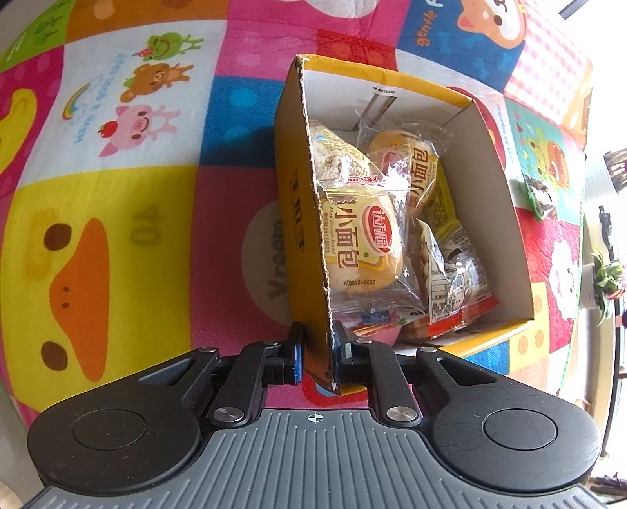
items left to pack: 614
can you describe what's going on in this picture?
an open cardboard box with several wrapped snacks inside sits on a colorful surface printed with cartoon animals. a dark gripper reaches in from the bottom, with its fingers at the near edge of the box. there's a potted plant off to the right.

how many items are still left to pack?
there are 614 items left to pack.

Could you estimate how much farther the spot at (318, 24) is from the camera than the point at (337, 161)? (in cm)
8.0 cm

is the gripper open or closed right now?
mostly closed, with a small gap

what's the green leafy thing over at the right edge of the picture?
a potted plant

